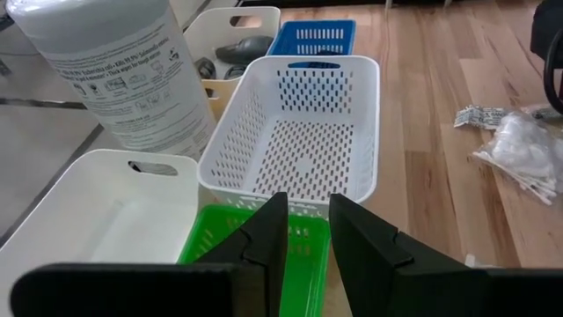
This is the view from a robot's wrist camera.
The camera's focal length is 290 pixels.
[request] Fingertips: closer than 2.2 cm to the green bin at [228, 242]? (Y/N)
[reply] N
